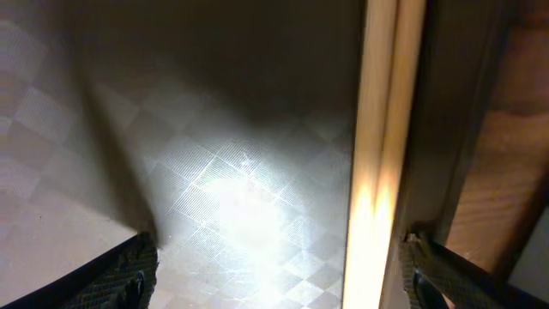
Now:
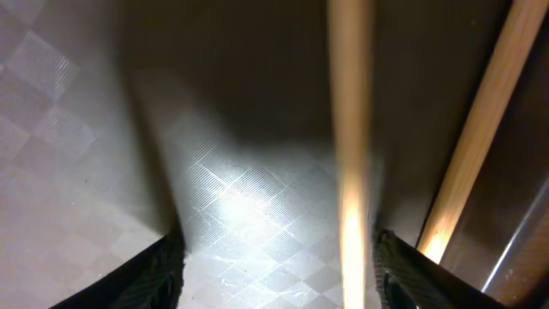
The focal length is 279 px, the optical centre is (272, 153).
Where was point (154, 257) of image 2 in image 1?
on the gripper
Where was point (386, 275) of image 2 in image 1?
on the gripper
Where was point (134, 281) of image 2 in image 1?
on the gripper
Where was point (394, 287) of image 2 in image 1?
on the gripper
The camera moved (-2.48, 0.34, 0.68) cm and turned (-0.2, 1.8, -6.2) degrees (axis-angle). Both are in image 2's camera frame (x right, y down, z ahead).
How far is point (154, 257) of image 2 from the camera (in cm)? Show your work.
In image 1: it moves with the camera, so can't triangulate
Estimated depth ≈ 7.9 cm
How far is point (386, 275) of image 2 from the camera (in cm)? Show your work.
In image 1: it moves with the camera, so can't triangulate
Estimated depth ≈ 7.8 cm
